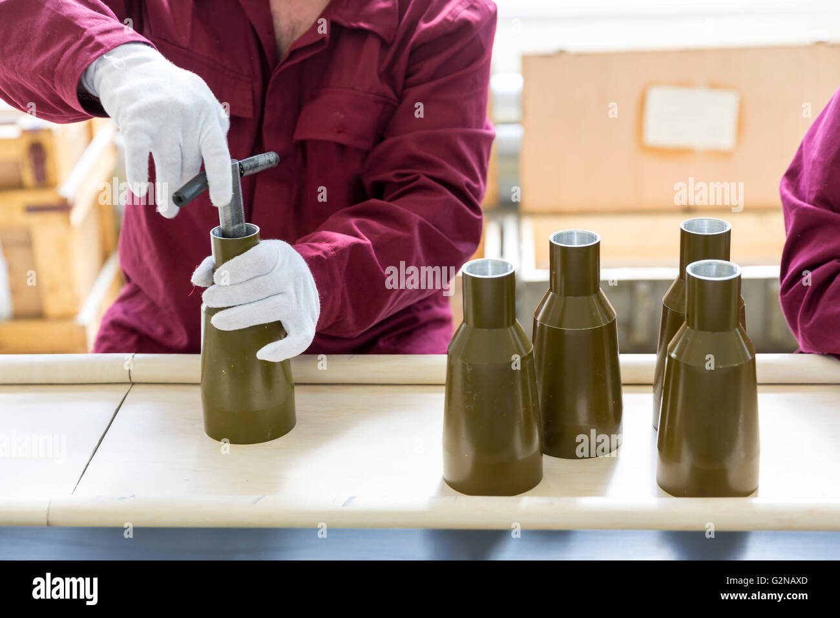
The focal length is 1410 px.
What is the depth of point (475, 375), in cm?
111.9
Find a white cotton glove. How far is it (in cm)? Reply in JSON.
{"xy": [162, 122], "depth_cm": 124.0}
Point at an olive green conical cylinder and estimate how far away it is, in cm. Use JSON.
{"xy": [710, 393], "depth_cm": 109.7}
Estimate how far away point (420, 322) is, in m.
1.607
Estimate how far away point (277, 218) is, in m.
1.529
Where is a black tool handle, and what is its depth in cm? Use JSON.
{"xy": [202, 176], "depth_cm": 118.3}
